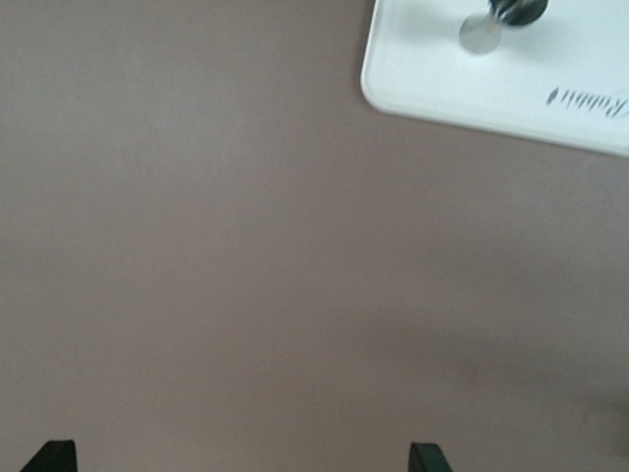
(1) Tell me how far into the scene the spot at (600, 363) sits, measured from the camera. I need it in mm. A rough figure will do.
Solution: 623 mm
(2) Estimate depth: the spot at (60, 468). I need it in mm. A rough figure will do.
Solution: 133 mm
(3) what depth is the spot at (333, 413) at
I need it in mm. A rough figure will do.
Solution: 631 mm
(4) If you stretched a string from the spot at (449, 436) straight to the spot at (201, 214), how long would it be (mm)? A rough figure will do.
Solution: 372 mm
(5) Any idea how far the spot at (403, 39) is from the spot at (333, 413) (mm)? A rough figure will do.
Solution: 407 mm
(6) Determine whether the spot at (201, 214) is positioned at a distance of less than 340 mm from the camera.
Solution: no
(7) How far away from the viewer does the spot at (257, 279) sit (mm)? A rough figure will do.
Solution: 615 mm
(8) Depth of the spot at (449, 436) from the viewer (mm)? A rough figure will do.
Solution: 633 mm
